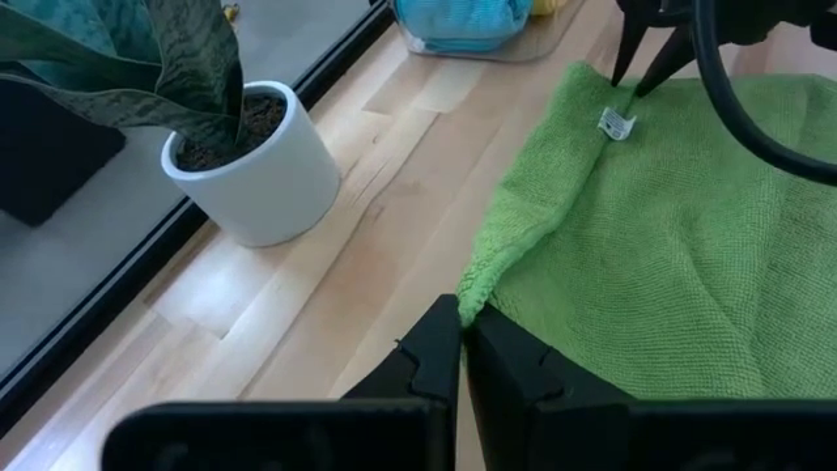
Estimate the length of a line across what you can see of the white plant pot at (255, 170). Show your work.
Physical size ≈ 9.1 cm
Edges: (200, 207), (315, 131)
Apparent size = √((315 - 200)² + (207 - 131)²) = 138 px
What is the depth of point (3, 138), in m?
1.782
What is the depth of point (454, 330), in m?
0.084
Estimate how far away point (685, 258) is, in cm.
21.1
